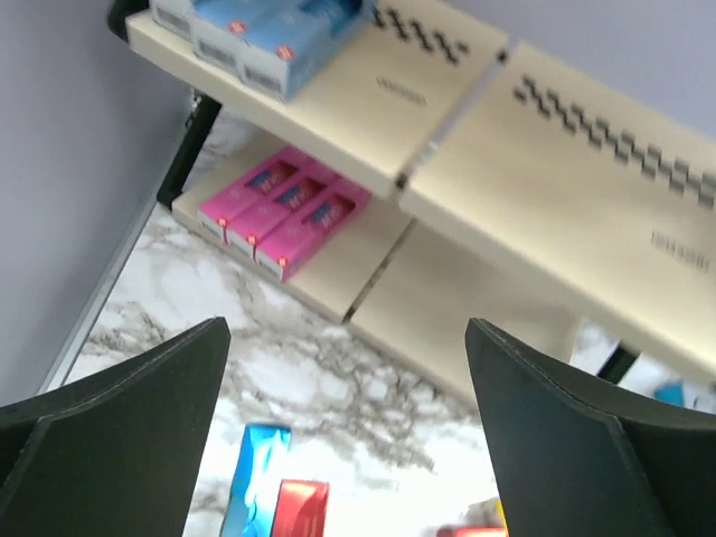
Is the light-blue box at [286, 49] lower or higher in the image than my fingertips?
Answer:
higher
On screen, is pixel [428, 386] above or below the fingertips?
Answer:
below
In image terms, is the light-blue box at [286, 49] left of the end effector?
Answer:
yep
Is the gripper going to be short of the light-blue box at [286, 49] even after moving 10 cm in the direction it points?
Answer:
yep
